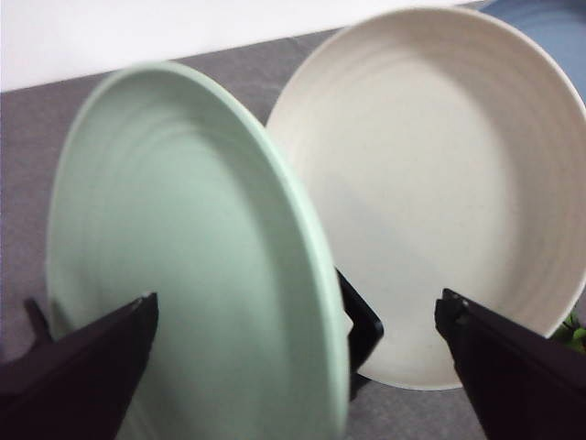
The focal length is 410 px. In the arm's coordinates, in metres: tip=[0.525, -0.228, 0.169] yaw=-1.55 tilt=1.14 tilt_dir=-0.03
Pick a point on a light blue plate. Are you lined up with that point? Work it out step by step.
Light blue plate: at (554, 23)
Going straight down, the gripper lands at: (298, 308)
Error right in the image ≈ 0.186 m
Error up in the image ≈ 0.239 m
Image right, in the arm's axes = (cos(yaw), sin(yaw)) = (cos(-1.55), sin(-1.55)) = (0.021, -1.000)
Image up, in the arm's axes = (-sin(yaw), cos(yaw)) = (1.000, 0.021)
Move = error right · image right + error up · image up = 0.186 · (0.021, -1.000) + 0.239 · (1.000, 0.021) = (0.243, -0.181) m
Goal = tip + move = (0.525, -0.228) + (0.243, -0.181) = (0.768, -0.409) m
Length of the move = √(0.243² + (-0.181)²) = 0.303 m
Lined up (within 0.02 m)? 0.303 ≥ 0.02, so no
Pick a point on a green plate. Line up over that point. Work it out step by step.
Green plate: at (178, 202)
Going straight down, the gripper lands at: (298, 308)
Error right in the image ≈ -0.052 m
Error up in the image ≈ 0.062 m
Image right, in the arm's axes = (cos(yaw), sin(yaw)) = (cos(-1.55), sin(-1.55)) = (0.021, -1.000)
Image up, in the arm's axes = (-sin(yaw), cos(yaw)) = (1.000, 0.021)
Move = error right · image right + error up · image up = -0.052 · (0.021, -1.000) + 0.062 · (1.000, 0.021) = (0.061, 0.053) m
Goal = tip + move = (0.525, -0.228) + (0.061, 0.053) = (0.586, -0.175) m
Length of the move = √(0.061² + 0.053²) = 0.081 m
Lined up before moving (within 0.02 m)? 0.081 ≥ 0.02, so no
